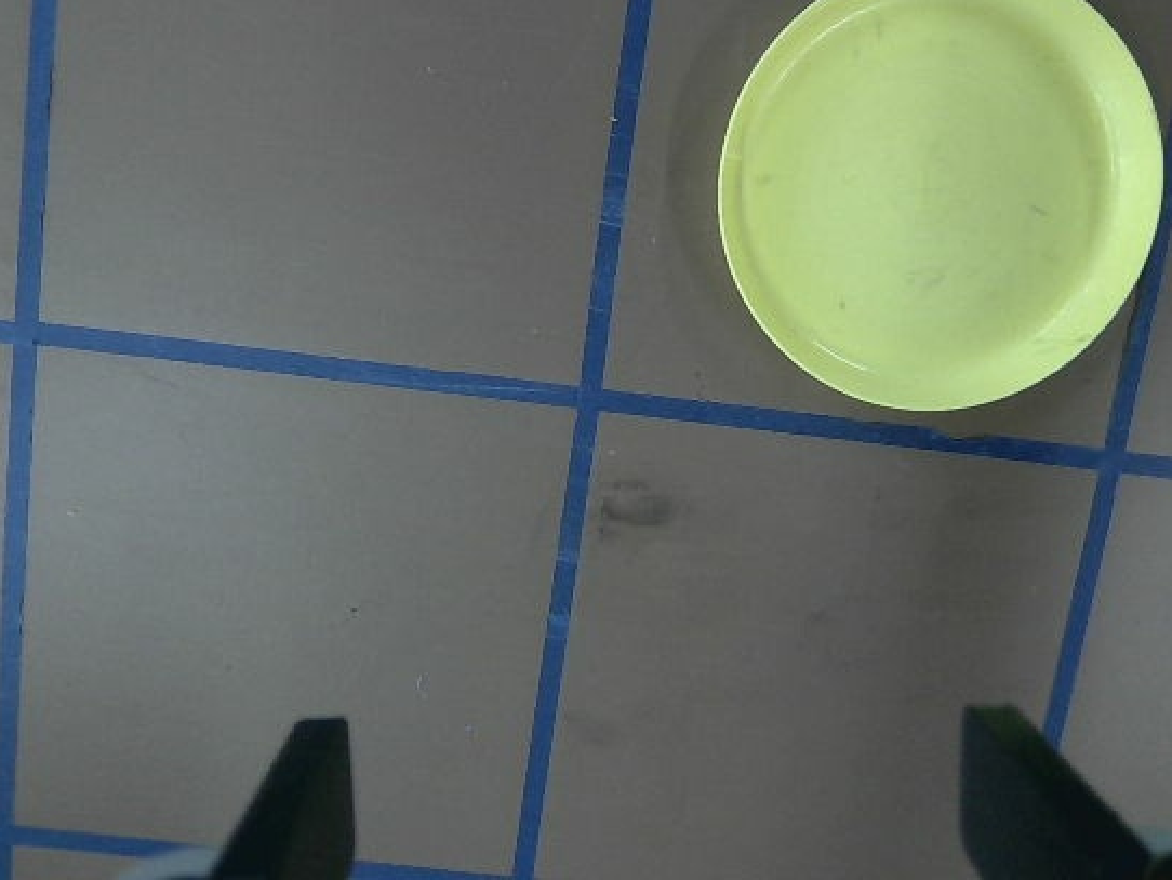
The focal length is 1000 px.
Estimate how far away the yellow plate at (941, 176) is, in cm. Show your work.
True size ≈ 18.7 cm
Edge pixels: (721, 182), (1160, 182)
Size in the image = 1160 − 721 = 439 px
Distance from the camera = focal length × true size / size in the image = 1000 × 18.7 / 439 = 42.6 cm
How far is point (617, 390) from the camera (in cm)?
44.5
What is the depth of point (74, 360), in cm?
43.7
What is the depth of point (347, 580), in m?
0.456
